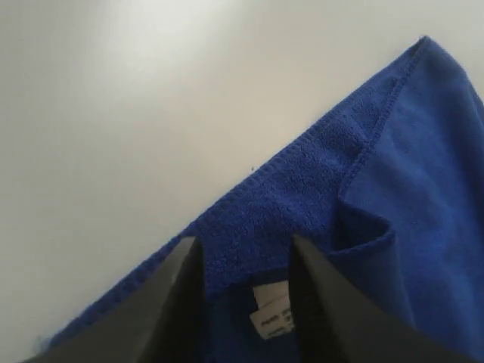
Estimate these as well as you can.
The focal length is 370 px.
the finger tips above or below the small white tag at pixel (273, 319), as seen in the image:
above
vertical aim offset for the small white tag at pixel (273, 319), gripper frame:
1.2 in down
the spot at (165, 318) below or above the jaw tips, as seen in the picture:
below
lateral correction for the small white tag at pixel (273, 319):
0.4 in right
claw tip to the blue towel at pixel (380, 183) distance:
4.7 in
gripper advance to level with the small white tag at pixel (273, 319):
0.4 in
